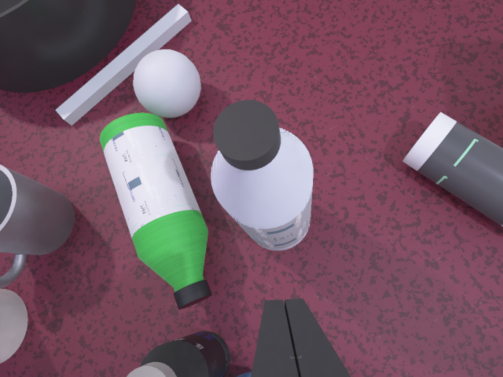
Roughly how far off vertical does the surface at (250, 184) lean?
25 deg
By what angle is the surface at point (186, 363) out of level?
68 deg
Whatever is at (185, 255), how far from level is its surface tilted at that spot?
41 deg
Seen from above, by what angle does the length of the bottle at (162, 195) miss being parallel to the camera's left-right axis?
66 deg
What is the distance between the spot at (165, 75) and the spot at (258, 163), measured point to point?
211 millimetres
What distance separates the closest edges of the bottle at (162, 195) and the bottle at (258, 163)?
31 millimetres
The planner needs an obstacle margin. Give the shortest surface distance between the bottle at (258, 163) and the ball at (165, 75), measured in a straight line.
107 millimetres
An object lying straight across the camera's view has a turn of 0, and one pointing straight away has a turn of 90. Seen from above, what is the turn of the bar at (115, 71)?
44 deg
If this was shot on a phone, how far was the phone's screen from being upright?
71 deg
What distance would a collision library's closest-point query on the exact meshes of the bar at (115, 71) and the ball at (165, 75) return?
41 millimetres
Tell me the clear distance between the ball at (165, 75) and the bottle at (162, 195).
6 millimetres
